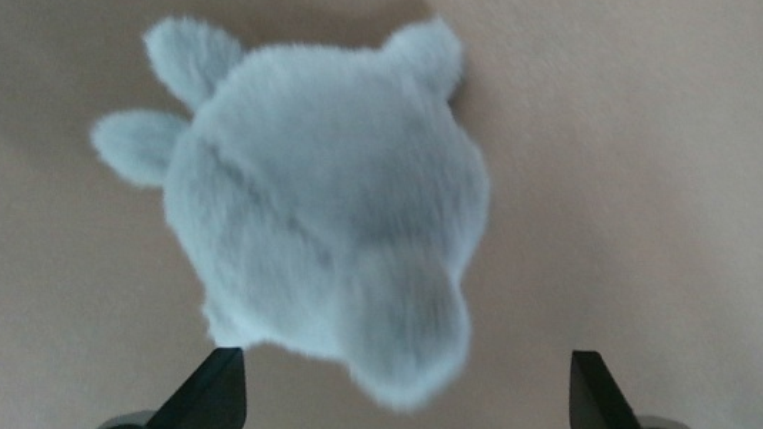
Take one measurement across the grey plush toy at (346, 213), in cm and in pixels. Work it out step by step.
Physical size ≈ 9.8 cm
Edges: (164, 213), (488, 213)
Apparent size = 488 − 164 = 324 px
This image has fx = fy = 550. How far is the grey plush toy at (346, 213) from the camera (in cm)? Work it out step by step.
Distance from the camera = focal length × physical size ÷ apparent size = 550 × 9.8 ÷ 324 = 16.6 cm
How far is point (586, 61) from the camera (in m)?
0.188
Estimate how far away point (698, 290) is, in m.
0.240
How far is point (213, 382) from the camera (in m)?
0.130
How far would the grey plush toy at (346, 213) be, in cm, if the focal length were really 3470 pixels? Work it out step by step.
Distance from the camera = focal length × physical size ÷ apparent size = 3470 × 9.8 ÷ 324 = 105.0 cm
